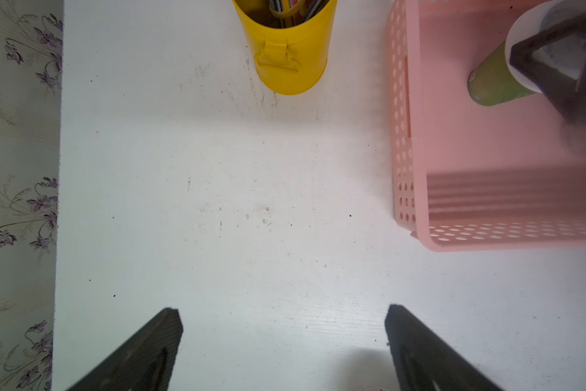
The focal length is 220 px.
how far sideways is the yellow pencil cup from the tool tip
Right by 0.2 inches
how far sideways is the pink basket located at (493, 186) from the tool tip
(a) right by 9.6 inches (b) left by 9.6 inches
(a)
Looking through the gripper camera, what's the vertical distance between the gripper's aim line and the yellow pencil cup?
(a) down by 4.1 inches (b) up by 4.1 inches
(b)
